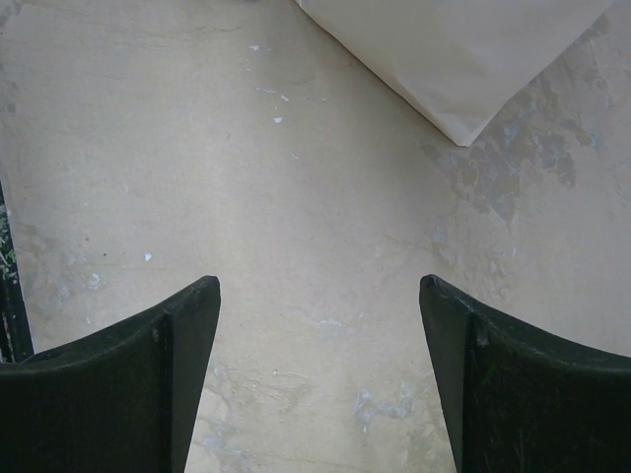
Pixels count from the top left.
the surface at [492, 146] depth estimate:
0.391 metres
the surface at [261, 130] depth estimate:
0.349 metres
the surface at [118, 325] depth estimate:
0.097 metres
